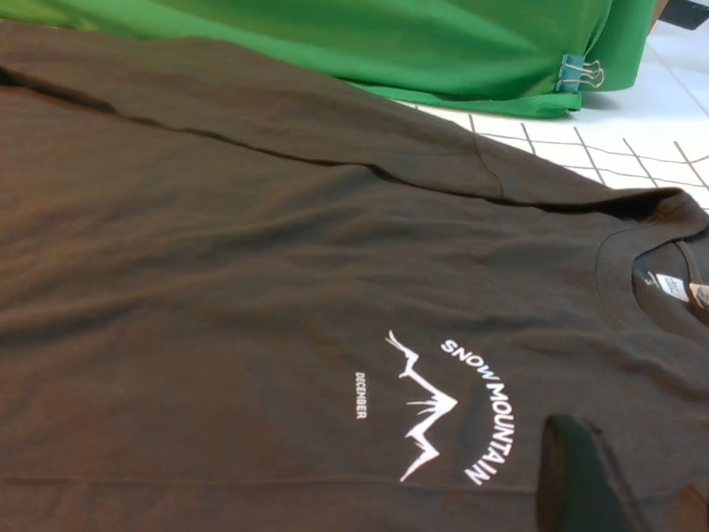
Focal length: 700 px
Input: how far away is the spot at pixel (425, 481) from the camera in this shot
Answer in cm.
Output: The spot at pixel (425, 481) lies at roughly 28.9cm from the camera.
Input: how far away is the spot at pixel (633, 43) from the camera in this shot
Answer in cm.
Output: The spot at pixel (633, 43) lies at roughly 65.2cm from the camera.
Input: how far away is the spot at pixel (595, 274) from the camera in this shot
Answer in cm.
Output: The spot at pixel (595, 274) lies at roughly 43.8cm from the camera.
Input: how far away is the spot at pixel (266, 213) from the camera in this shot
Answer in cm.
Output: The spot at pixel (266, 213) lies at roughly 44.2cm from the camera.
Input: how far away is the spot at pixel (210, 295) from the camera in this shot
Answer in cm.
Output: The spot at pixel (210, 295) lies at roughly 37.0cm from the camera.
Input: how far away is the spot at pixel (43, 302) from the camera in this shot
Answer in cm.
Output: The spot at pixel (43, 302) lies at roughly 35.0cm from the camera.
